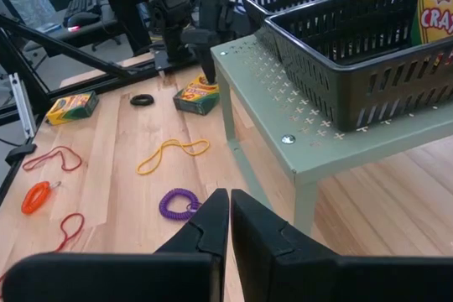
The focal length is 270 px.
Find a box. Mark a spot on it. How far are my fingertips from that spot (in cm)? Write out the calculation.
Where the fingertips would meet: at (232, 199), depth ~ 10.9 cm
Box: at (73, 107), depth ~ 59.5 cm
Forward = object depth - fingertip depth = 59.5 - 10.9 = 48.6 cm
Right of the fingertips ~ -30.3 cm
Down from the fingertips ~ -11.8 cm
Distance = sqrt(forward**2 + right**2 + down**2) = sqrt(48.6**2 + (-30.3)**2 + (-11.8)**2) = 58.5 cm
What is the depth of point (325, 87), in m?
0.157
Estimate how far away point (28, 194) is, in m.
0.444
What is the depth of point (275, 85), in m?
0.237
